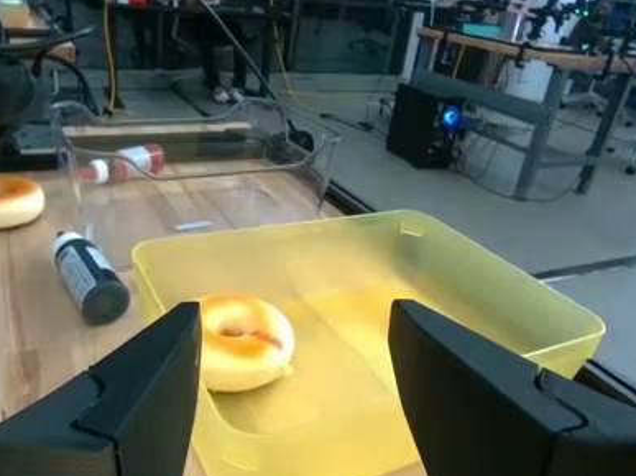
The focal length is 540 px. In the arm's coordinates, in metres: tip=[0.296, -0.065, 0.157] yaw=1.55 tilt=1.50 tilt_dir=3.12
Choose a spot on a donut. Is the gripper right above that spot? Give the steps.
Donut: at (247, 330)
Spot straight below the gripper: below the image
Gap right in the image ≈ -0.011 m
Gap up in the image ≈ 0.207 m
Image right, in the arm's axes = (cos(yaw), sin(yaw)) = (cos(1.55), sin(1.55)) = (0.021, 1.000)
Image up, in the arm's axes = (-sin(yaw), cos(yaw)) = (-1.000, 0.021)
Move = gap right * image right + gap up * image up = -0.011 * (0.021, 1.000) + 0.207 * (-1.000, 0.021) = (-0.207, -0.007) m
New position = tip + move = (0.296, -0.065) + (-0.207, -0.007) = (0.089, -0.072) m
Length of the move = sqrt((-0.207)^2 + (-0.007)^2) = 0.207 m
Lined up (within 0.02 m)? 0.207 >= 0.02, so no
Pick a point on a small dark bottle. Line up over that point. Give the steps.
Small dark bottle: at (97, 289)
Spot straight below the gripper: below the image
Gap right in the image ≈ -0.117 m
Gap up in the image ≈ 0.231 m
Image right, in the arm's axes = (cos(yaw), sin(yaw)) = (cos(1.55), sin(1.55)) = (0.021, 1.000)
Image up, in the arm's axes = (-sin(yaw), cos(yaw)) = (-1.000, 0.021)
Move = gap right * image right + gap up * image up = -0.117 * (0.021, 1.000) + 0.231 * (-1.000, 0.021) = (-0.233, -0.112) m
New position = tip + move = (0.296, -0.065) + (-0.233, -0.112) = (0.063, -0.177) m
Length of the move = sqrt((-0.233)^2 + (-0.112)^2) = 0.259 m
Lined up before the move (within 0.02 m)? 0.259 >= 0.02, so no
